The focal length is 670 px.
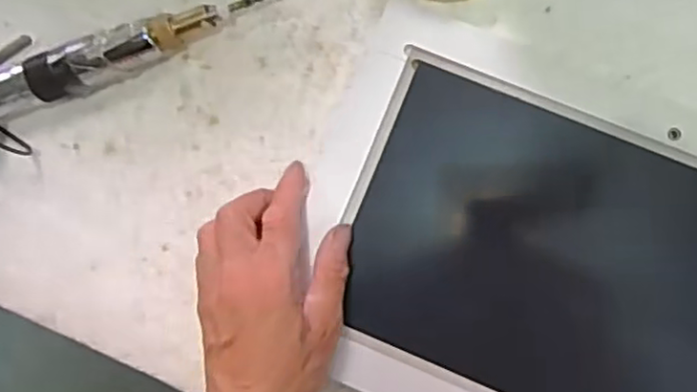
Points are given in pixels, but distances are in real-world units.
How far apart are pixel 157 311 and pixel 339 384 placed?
0.142m

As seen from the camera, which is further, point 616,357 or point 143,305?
point 143,305

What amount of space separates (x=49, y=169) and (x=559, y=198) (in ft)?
1.205

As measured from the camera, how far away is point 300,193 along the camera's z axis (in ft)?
1.499

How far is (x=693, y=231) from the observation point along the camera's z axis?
0.418 m

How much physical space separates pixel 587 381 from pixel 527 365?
0.041 m

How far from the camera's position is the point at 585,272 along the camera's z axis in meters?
0.442

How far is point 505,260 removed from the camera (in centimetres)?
45.1

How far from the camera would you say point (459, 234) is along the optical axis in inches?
17.96

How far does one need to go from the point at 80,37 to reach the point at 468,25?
268 millimetres

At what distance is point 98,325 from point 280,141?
18.4cm

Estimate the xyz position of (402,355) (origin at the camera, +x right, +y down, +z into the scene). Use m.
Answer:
(0.038, 0.108, 0.460)

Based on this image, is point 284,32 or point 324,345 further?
point 284,32

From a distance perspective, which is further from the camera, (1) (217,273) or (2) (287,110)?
(2) (287,110)

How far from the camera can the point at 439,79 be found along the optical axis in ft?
1.493

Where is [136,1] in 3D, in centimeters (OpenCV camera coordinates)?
(-15.2, -14.2, 51.1)

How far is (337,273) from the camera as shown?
0.436 meters

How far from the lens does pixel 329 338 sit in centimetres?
42.8

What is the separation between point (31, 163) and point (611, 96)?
41.6 centimetres

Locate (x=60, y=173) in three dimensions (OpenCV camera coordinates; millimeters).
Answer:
(-205, -17, 521)

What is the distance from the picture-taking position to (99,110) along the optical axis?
521 millimetres
